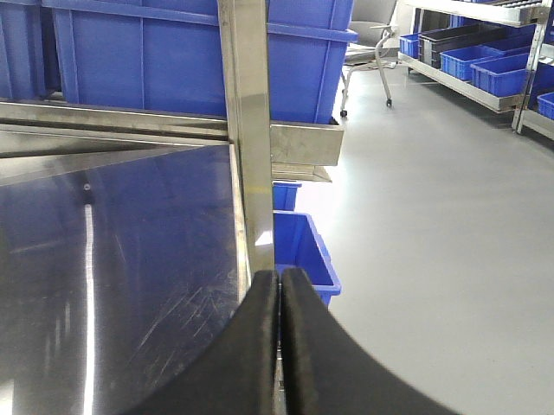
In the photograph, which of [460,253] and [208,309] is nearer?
[208,309]

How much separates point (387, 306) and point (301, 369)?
141.1 cm

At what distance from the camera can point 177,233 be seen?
431 mm

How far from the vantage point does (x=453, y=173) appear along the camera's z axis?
2.31 m

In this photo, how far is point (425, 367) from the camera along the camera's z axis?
1.18 meters

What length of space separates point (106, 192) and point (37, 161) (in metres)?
0.16

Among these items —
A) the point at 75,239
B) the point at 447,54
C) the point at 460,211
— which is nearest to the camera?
the point at 75,239

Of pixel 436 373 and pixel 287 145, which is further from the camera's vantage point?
pixel 436 373

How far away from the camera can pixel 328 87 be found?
2.393ft

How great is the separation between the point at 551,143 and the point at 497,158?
502mm

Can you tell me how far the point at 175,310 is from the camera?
33.4cm

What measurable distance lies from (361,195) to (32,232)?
178.5 cm

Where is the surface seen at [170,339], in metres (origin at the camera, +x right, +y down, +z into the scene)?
(-0.074, 0.103, 0.308)

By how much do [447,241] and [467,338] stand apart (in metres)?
0.53

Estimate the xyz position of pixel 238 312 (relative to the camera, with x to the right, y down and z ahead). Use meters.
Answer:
(-0.008, 0.025, 0.091)

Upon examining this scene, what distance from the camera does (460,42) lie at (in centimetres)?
362.7

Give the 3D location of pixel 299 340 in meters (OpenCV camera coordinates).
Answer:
(0.004, 0.028, 0.082)

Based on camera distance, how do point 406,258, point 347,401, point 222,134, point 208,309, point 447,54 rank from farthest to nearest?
point 447,54
point 406,258
point 222,134
point 208,309
point 347,401

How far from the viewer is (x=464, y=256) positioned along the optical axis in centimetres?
163.6

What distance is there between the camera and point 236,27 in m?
0.57

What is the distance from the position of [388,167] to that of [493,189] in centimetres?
53.6

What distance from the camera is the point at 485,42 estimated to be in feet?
11.66

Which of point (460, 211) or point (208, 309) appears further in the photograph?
point (460, 211)
